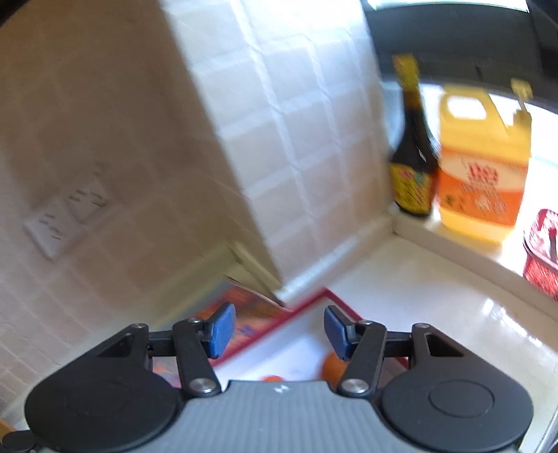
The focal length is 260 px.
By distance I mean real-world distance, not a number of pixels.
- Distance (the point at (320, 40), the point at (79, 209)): 437 mm
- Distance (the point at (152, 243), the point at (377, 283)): 400 mm
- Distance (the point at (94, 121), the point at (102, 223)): 174 mm
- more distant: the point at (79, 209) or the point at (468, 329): The point at (79, 209)
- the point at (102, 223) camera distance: 368 mm
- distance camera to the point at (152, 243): 440 mm
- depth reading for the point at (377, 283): 397 mm
